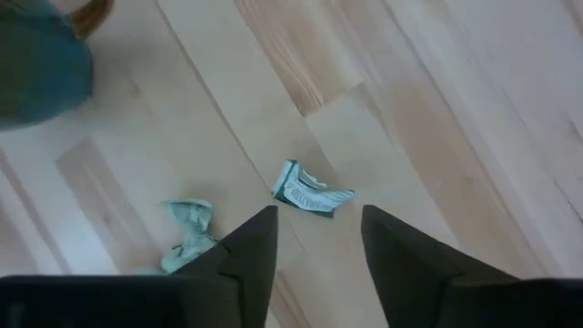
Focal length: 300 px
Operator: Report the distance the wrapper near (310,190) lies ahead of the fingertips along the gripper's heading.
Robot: 6.9 cm.
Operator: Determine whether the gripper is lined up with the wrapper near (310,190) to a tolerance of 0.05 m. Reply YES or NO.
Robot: YES.
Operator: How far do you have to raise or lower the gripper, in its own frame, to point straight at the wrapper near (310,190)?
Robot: Down 2.3 cm.
